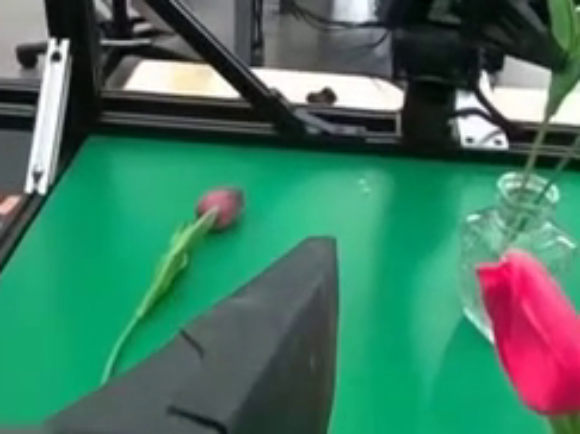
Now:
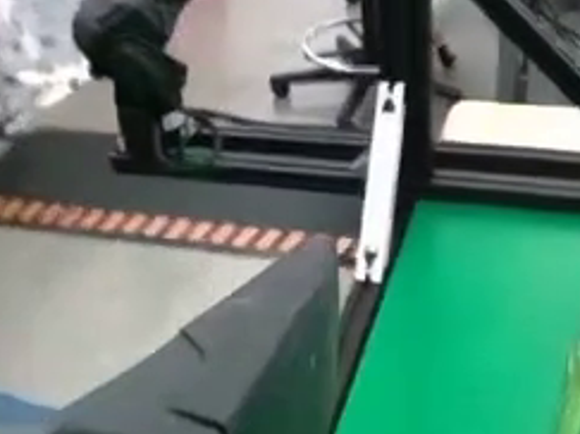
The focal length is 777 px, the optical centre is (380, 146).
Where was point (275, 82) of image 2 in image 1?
[22, 52]
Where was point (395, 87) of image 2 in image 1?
[61, 42]
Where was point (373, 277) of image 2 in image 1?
[39, 191]
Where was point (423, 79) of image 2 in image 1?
[87, 38]
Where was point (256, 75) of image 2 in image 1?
[4, 43]
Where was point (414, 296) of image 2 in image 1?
[69, 203]
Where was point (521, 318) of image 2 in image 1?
[150, 214]
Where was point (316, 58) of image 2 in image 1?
hidden
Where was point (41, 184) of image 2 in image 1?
out of view
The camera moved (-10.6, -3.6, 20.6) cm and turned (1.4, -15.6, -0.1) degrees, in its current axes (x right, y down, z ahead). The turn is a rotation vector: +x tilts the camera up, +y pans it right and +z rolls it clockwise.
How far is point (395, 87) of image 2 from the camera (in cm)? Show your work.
In image 1: (61, 42)
Lens distortion: small
Without the rotation = (61, 42) rotated by (-1.4, 15.6, 0.1) degrees = (289, 67)
Disparity in x = 289 − 395 = -106 px
Pixels from centre = 289 − 380 = -91 px
Depth = (focal length × move right − pixels from centre × move ahead) ÷ disparity = (777 × (-10.6) − (-91) × 20.6) ÷ (-106) = (-8236.2 − (-1874.6)) ÷ (-106) = -6361.6 ÷ (-106) = 60.0 cm
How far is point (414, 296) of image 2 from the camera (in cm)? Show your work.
In image 1: (69, 203)
Lens distortion: small
Without the rotation = (69, 203) rotated by (-1.4, 15.6, 0.1) degrees = (295, 217)
Disparity in x = 295 − 414 = -119 px
Pixels from centre = 295 − 380 = -85 px
Depth = (focal length × move right − pixels from centre × move ahead) ÷ disparity = (777 × (-10.6) − (-85) × 20.6) ÷ (-119) = (-8236.2 − (-1751)) ÷ (-119) = -6485.2 ÷ (-119) = 54.5 cm
